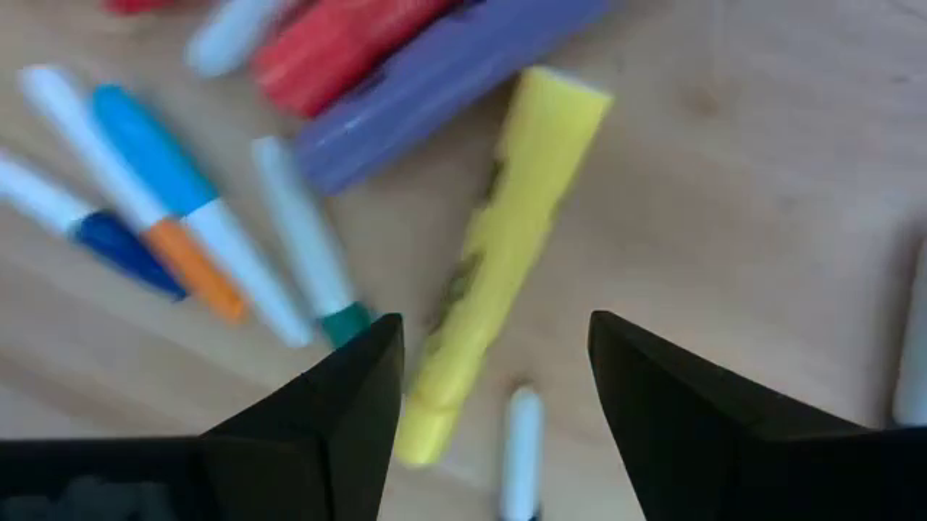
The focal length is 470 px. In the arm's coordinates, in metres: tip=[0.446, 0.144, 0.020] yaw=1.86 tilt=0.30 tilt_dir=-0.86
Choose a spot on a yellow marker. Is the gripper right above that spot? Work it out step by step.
Yellow marker: pixel (485, 261)
Where the gripper would land: (512, 316)
Error right in the image ≈ -0.007 m
Error up in the image ≈ 0.017 m
Image right, in the arm's axes = (cos(yaw), sin(yaw)) = (cos(1.86), sin(1.86)) = (-0.285, 0.958)
Image up, in the arm's axes = (-sin(yaw), cos(yaw)) = (-0.958, -0.285)
Move = error right * image right + error up * image up = -0.007 * (-0.285, 0.958) + 0.017 * (-0.958, -0.285) = (-0.014, -0.012) m
Goal = tip + move = (0.446, 0.144) + (-0.014, -0.012) = (0.432, 0.132) m
Length of the move = sqrt((-0.014)^2 + (-0.012)^2) = 0.018 m
Lined up (within 0.02 m)? 0.018 < 0.02, so yes
